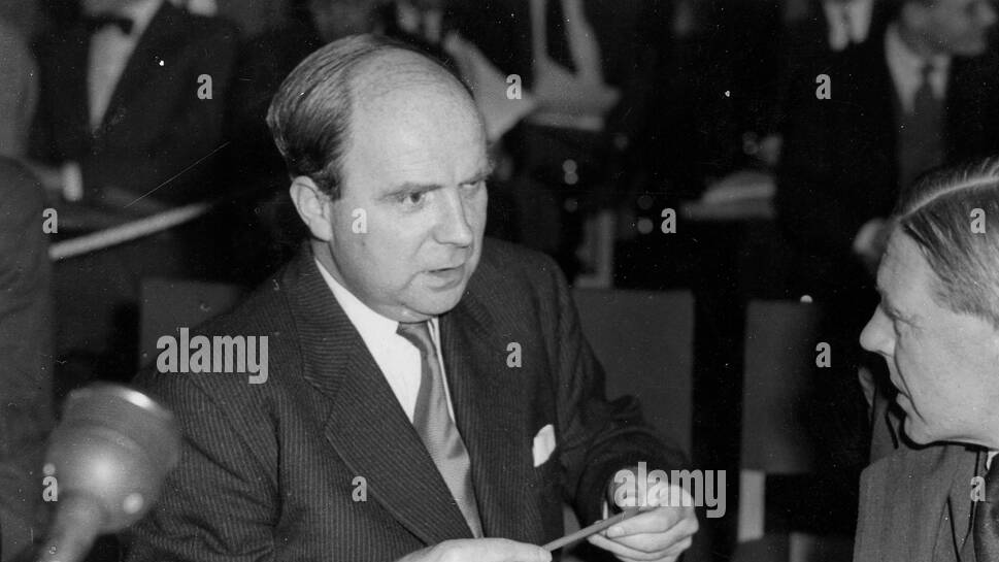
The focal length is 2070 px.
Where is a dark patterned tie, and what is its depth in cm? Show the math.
Position in the image: (441, 424)
Endpoints: (411, 322), (476, 536)
Size in pixels = sqrt((476 - 411)**2 + (536 - 322)**2) = 224 px
Physical size ~ 20.2 cm
Depth = focal length * physical size / size in pixels = 2070 * 20.2 / 224 = 186.7 cm
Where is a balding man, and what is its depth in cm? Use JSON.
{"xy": [387, 487], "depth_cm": 178.6}
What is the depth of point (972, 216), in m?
1.621
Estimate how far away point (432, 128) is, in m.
1.750
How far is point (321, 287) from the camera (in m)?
1.814
